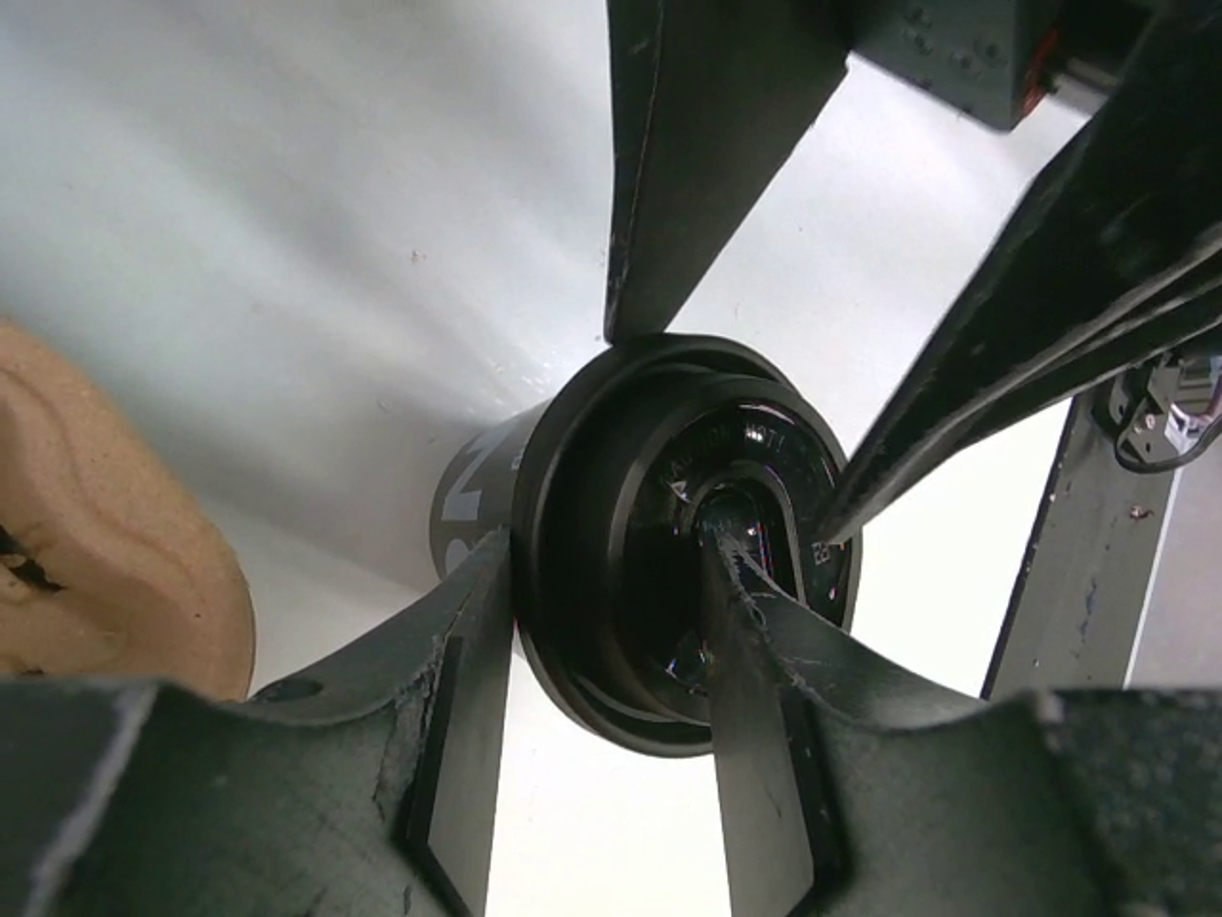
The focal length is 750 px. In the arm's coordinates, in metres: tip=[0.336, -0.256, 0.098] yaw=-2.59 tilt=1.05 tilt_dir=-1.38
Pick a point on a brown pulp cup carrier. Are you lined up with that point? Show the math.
Brown pulp cup carrier: at (121, 583)
Going straight down, the gripper lands at: (608, 552)
Error right in the image ≈ -0.083 m
Error up in the image ≈ -0.004 m
Image right, in the arm's axes = (cos(yaw), sin(yaw)) = (cos(-2.59), sin(-2.59)) = (-0.852, -0.524)
Image up, in the arm's axes = (-sin(yaw), cos(yaw)) = (0.524, -0.852)
Move = error right * image right + error up * image up = -0.083 * (-0.852, -0.524) + (-0.004) * (0.524, -0.852) = (0.069, 0.047) m
New position = tip + move = (0.336, -0.256) + (0.069, 0.047) = (0.405, -0.209) m
Distance to move = sqrt(0.069^2 + 0.047^2) = 0.083 m
Lined up (within 0.02 m)? 0.083 >= 0.02, so no
